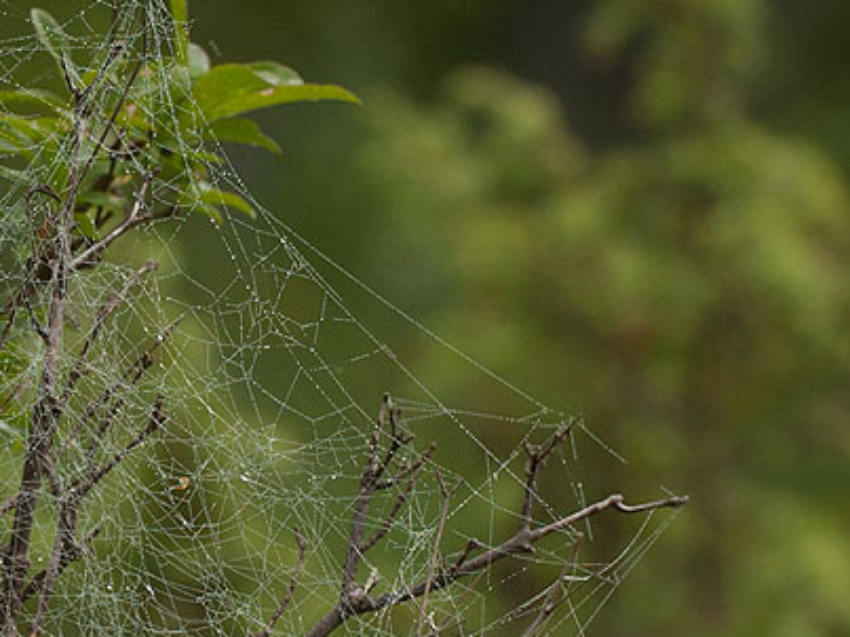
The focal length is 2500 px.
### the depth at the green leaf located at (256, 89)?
54.1 centimeters.

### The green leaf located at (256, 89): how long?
3.6 centimeters.

